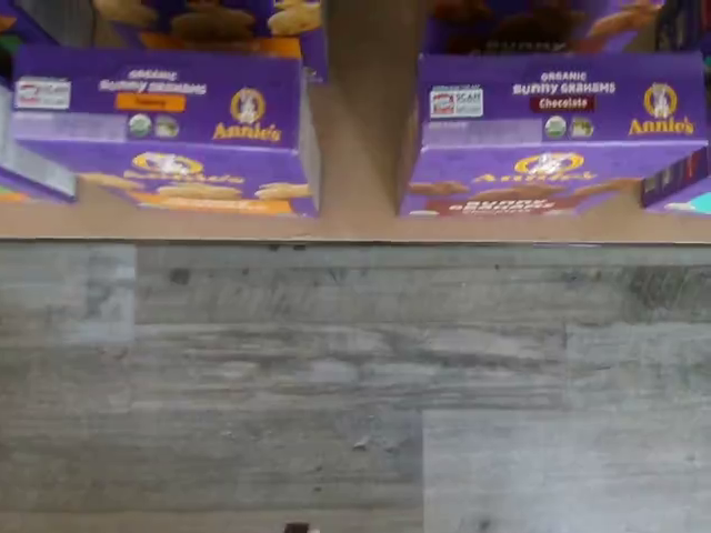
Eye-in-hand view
the point at (100, 119) depth (from camera): 32 cm
the point at (86, 73) depth (from camera): 32 cm
the point at (449, 414) depth (from camera): 58 cm
the point at (544, 482) depth (from camera): 57 cm
the point at (266, 68) depth (from camera): 32 cm
the point at (618, 359) depth (from camera): 58 cm
lens-to-point at (629, 312) distance: 58 cm
